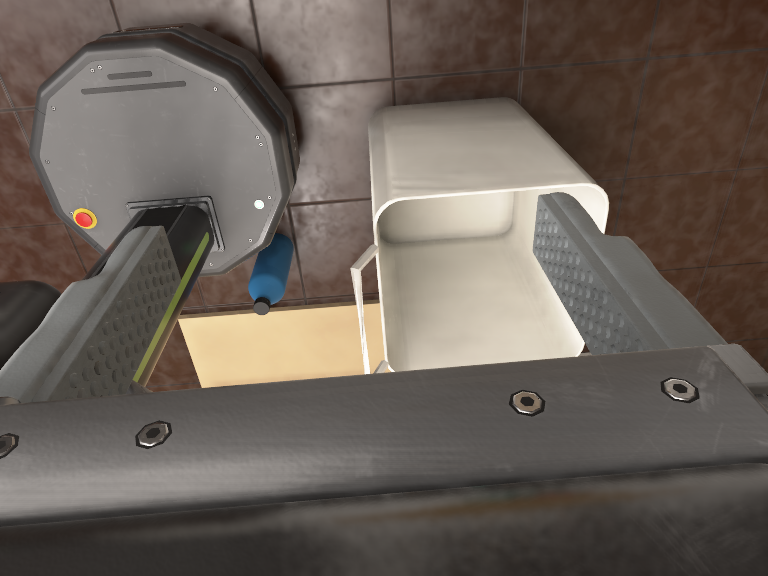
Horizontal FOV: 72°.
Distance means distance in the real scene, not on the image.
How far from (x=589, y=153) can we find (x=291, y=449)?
1.459m

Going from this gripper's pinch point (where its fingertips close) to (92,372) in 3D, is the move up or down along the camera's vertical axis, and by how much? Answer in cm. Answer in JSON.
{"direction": "down", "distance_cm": 3.3}

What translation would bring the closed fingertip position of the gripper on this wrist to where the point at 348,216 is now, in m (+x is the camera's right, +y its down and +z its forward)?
(-0.087, -0.179, 1.278)

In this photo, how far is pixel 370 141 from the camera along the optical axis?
1.163 metres

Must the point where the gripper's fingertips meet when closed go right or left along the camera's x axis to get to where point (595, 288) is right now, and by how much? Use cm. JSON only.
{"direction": "right", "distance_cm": 5.7}

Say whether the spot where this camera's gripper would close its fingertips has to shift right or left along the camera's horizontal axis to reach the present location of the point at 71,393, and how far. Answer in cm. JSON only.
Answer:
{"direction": "left", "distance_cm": 5.3}

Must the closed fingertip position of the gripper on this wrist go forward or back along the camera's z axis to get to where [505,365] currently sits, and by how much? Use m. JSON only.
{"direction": "back", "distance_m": 0.085}

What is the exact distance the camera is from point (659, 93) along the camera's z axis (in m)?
1.295

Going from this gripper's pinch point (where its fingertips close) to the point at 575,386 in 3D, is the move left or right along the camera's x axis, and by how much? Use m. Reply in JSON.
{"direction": "right", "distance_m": 0.036}

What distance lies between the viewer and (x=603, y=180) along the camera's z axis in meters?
1.413

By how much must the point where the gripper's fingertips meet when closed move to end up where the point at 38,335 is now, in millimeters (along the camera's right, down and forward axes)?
(-65, 25, -49)

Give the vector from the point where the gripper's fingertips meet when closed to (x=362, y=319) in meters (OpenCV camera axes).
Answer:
(-0.025, 0.065, 0.675)

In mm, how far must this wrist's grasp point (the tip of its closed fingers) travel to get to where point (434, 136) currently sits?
952

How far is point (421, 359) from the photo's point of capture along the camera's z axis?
1.067 m

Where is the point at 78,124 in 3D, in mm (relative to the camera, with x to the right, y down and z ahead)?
(-592, -317, 1027)

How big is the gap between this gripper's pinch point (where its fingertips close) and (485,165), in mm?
796

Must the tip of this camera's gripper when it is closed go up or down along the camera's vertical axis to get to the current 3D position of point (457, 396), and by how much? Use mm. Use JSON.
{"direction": "down", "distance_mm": 30}

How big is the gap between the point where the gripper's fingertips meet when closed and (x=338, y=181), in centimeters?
125.5

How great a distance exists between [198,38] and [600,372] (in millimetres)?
1191

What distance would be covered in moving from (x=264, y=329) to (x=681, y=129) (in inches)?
49.68
